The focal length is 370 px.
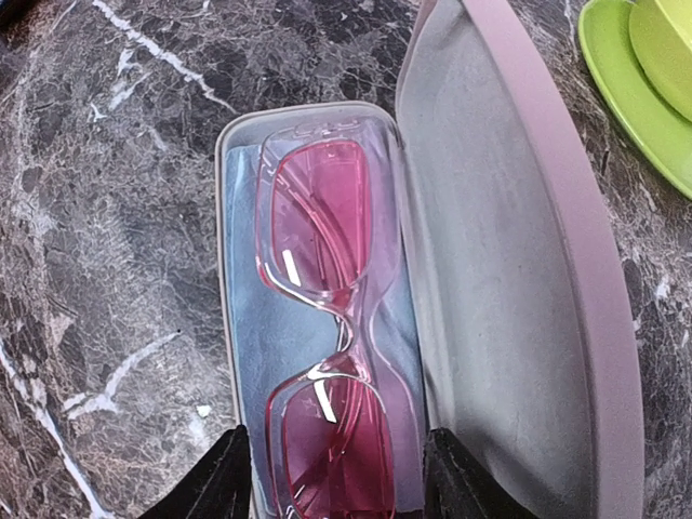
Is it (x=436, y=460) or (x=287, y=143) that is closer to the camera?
(x=436, y=460)

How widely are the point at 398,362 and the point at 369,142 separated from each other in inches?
2.98

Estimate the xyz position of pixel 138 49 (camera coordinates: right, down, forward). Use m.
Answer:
(-0.110, -0.117, 0.163)

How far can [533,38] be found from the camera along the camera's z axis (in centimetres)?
16.1

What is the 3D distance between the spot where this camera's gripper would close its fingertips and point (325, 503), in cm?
2.8

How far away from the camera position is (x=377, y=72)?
15.5cm

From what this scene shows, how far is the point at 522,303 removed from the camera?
0.222 ft

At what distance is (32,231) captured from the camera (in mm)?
142

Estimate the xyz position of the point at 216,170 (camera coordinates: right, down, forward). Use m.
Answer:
(-0.049, -0.037, 0.144)

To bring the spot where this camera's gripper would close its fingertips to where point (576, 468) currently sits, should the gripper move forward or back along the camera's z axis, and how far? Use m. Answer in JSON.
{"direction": "back", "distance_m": 0.045}

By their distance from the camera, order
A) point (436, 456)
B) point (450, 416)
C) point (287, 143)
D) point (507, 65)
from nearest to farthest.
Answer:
point (507, 65), point (436, 456), point (450, 416), point (287, 143)

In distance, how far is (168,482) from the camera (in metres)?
0.119

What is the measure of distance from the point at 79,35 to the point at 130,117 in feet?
0.339

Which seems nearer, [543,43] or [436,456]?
[436,456]

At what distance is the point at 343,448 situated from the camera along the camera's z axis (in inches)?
4.22

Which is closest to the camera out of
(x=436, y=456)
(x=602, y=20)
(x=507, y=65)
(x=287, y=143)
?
(x=507, y=65)

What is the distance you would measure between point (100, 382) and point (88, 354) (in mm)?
13

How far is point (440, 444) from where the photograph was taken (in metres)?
0.082

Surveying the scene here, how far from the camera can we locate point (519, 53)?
0.205ft

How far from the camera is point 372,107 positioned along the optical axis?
0.447ft

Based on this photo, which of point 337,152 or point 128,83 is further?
point 128,83

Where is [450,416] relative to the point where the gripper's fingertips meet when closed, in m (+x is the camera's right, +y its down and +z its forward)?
(0.036, -0.002, 0.014)

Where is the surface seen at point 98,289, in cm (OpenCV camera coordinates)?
(-10.1, 1.2, 13.6)

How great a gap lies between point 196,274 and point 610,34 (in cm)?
26.5

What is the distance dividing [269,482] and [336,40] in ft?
0.624

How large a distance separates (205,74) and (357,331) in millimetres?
139

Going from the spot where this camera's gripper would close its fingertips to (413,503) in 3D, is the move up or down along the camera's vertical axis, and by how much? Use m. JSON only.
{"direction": "down", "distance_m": 0.027}
